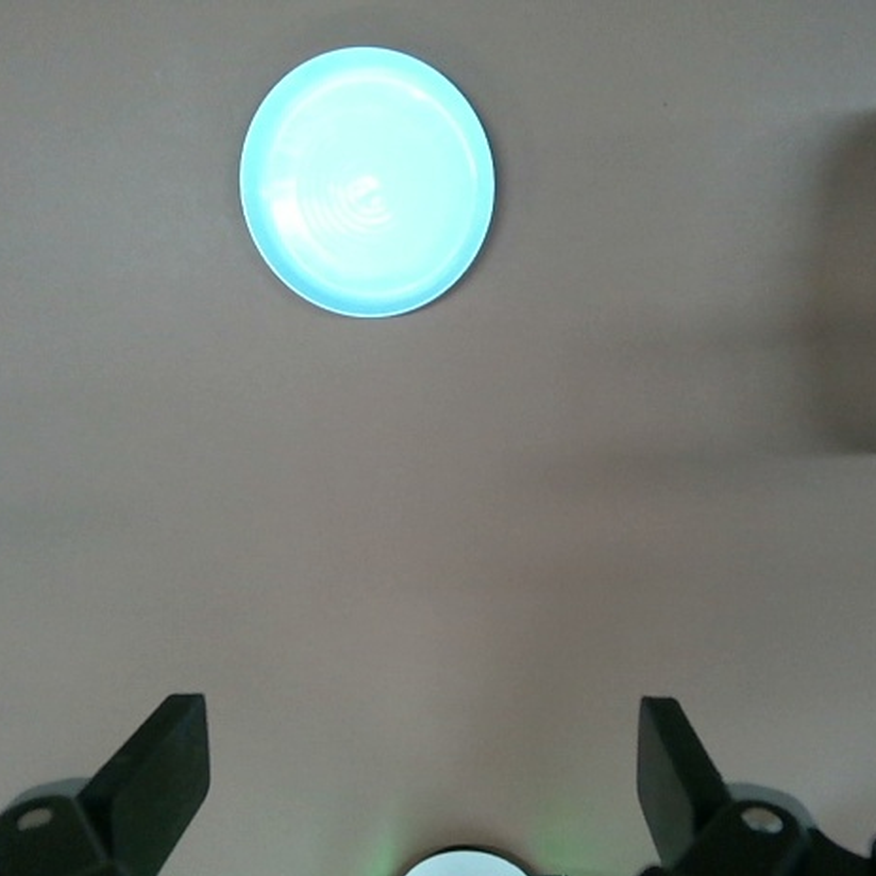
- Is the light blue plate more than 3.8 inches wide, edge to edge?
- yes
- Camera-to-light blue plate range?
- roughly 21.1 inches
